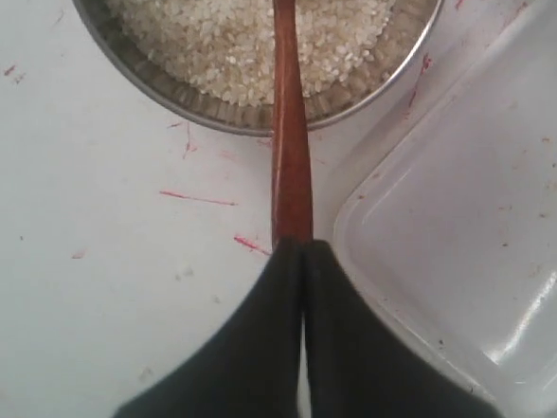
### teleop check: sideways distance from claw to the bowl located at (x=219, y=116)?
3.0 centimeters to the left, more or less.

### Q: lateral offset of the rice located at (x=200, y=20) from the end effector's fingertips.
From here, 3.9 centimeters to the left.

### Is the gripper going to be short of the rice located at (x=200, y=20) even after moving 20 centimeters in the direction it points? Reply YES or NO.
NO.

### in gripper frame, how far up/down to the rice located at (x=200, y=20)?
You'd move 6.2 centimeters up.

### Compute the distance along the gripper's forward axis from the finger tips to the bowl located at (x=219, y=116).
That'd be 7.3 centimeters.

